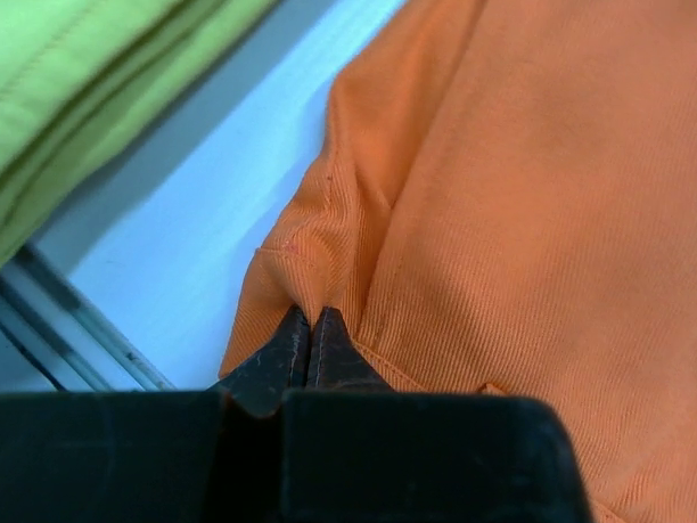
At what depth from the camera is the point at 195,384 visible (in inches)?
6.79

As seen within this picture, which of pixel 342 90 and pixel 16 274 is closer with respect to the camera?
pixel 342 90

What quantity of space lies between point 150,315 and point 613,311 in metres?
0.17

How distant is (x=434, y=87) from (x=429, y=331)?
0.281 ft

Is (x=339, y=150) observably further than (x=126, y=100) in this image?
Yes

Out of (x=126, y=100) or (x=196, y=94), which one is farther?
(x=196, y=94)

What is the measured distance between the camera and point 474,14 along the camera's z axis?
15.8 cm

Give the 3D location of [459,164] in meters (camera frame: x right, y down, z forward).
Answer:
(0.038, -0.033, 0.155)

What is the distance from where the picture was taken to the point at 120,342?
0.620 ft

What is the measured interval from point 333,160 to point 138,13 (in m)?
0.07

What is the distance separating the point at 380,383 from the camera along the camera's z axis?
0.279 ft

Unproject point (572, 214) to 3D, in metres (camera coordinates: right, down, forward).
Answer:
(0.078, -0.016, 0.157)

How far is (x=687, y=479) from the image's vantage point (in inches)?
6.19

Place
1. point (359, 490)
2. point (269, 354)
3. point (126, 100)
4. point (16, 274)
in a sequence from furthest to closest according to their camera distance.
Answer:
point (16, 274), point (126, 100), point (269, 354), point (359, 490)

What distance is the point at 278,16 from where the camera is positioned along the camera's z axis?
0.16m

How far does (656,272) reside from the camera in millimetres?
159

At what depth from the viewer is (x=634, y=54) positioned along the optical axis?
0.16m

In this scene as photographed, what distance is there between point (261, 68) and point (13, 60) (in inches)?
3.17

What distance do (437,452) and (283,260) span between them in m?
0.11

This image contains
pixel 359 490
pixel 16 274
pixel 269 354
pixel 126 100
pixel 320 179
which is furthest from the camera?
pixel 16 274

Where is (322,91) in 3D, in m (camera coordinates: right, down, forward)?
(-0.009, -0.062, 0.163)

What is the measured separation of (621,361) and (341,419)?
158mm

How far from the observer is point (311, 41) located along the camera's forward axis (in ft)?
0.53
